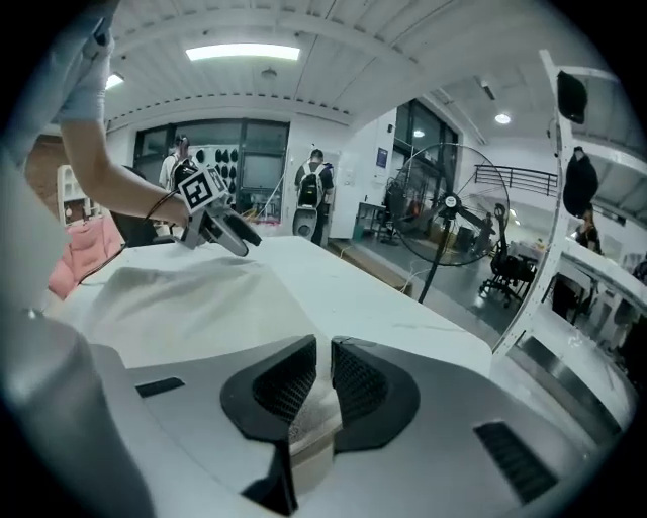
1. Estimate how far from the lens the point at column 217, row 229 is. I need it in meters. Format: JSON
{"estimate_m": 0.259}
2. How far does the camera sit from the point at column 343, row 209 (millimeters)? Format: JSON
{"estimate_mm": 2837}
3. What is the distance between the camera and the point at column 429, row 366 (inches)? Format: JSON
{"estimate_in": 2.3}
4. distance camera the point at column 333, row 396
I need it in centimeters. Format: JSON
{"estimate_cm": 11.2}
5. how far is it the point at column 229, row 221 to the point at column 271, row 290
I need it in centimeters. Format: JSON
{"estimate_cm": 19.3}
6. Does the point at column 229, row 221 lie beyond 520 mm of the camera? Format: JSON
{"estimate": false}
